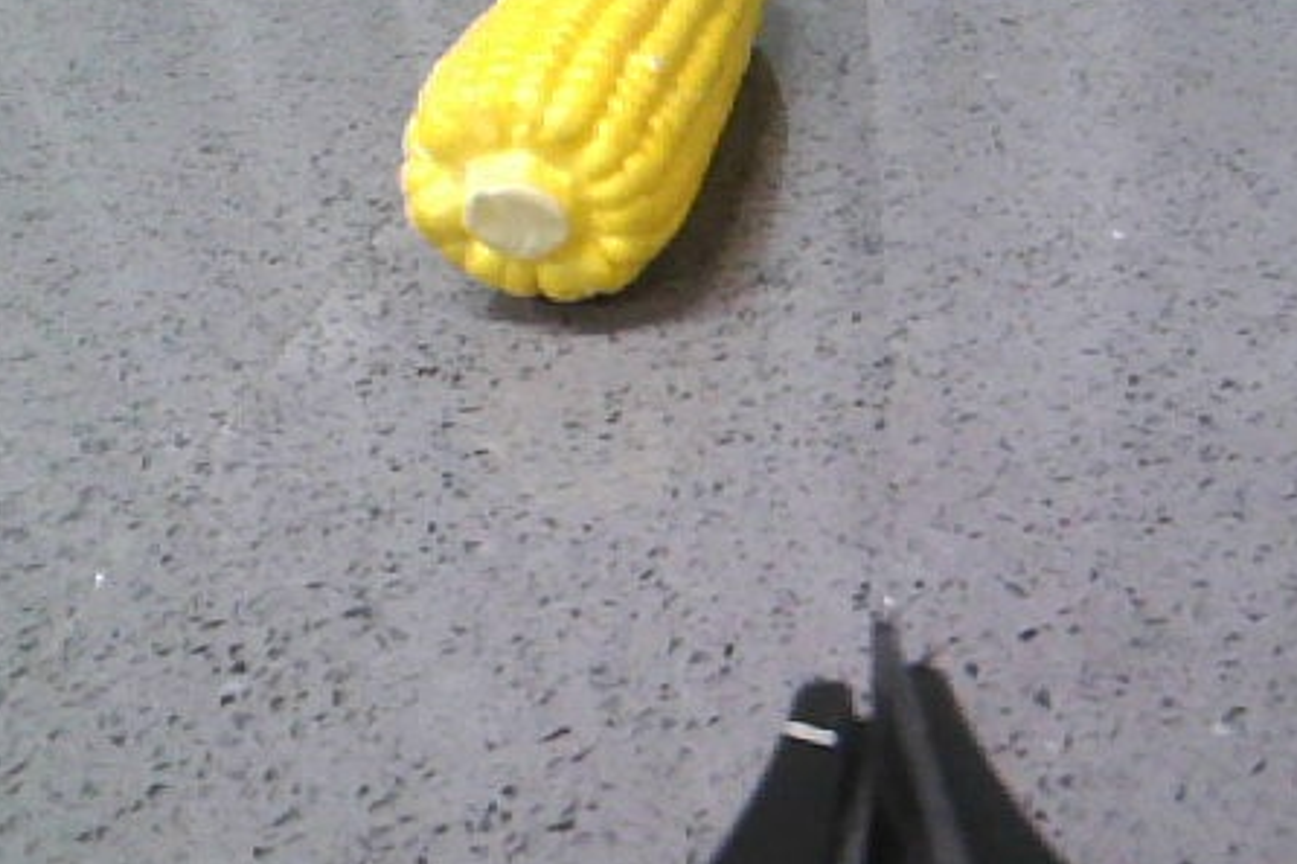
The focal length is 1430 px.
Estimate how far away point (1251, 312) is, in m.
0.250
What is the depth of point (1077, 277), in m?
0.263
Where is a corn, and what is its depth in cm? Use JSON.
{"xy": [565, 123], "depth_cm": 23.5}
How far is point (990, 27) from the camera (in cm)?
36.5
